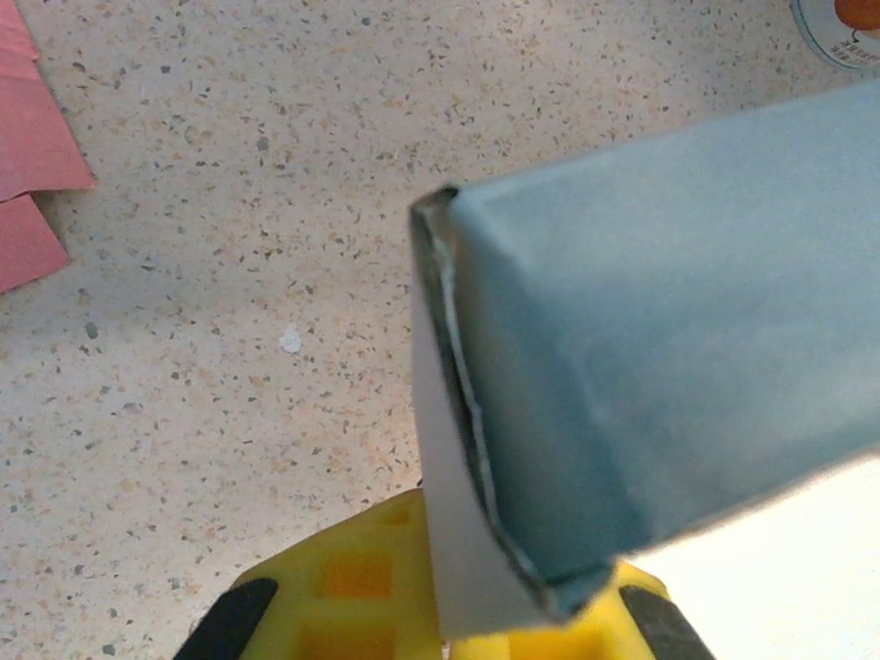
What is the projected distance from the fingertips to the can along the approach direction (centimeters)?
22.8
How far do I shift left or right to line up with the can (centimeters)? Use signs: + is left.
-18.7
